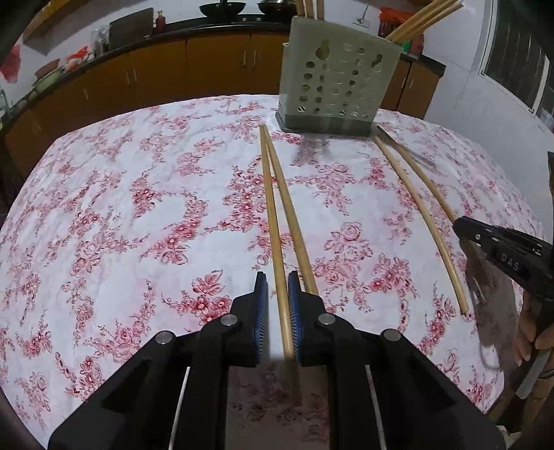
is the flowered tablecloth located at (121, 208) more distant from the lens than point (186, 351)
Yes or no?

Yes.

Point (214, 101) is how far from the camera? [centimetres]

Somewhere near 29.5 centimetres.

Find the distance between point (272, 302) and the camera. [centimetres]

12.5 centimetres.

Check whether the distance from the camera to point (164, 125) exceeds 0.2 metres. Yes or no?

Yes.

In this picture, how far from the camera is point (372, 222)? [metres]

It's about 0.170 metres away.

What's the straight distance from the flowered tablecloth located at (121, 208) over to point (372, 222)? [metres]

0.222 metres

